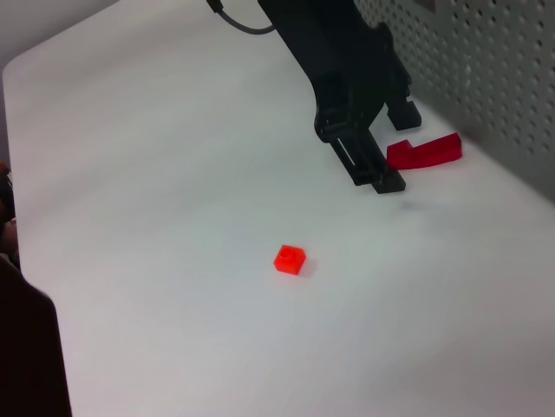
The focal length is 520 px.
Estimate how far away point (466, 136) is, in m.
0.37
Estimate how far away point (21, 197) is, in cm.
50.1
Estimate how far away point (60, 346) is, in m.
0.39
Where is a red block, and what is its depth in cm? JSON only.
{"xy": [290, 260], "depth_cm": 34.4}
